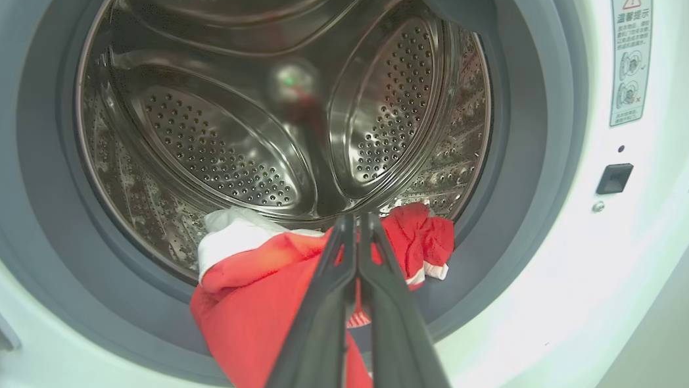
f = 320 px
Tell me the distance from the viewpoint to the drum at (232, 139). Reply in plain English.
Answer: Along the camera's viewing axis, the drum at (232, 139) is 49.6 cm out.
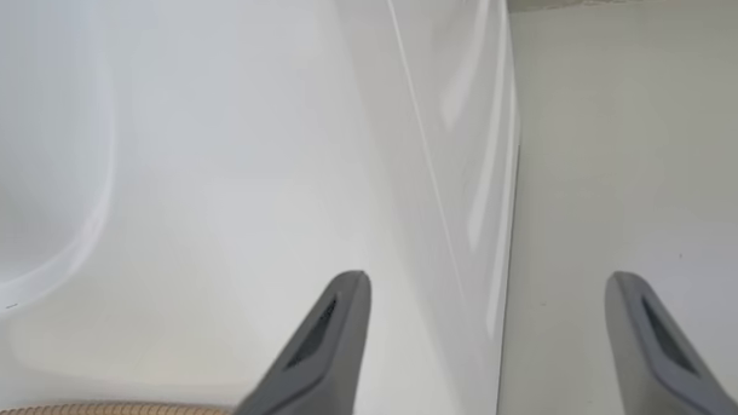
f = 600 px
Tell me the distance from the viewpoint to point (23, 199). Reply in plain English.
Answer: Along the camera's viewing axis, point (23, 199) is 28.5 cm out.
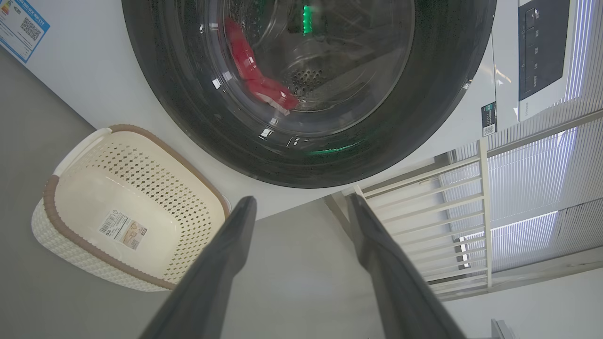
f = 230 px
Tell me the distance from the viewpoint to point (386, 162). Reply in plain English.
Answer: Along the camera's viewing axis, point (386, 162) is 39.7 cm out.
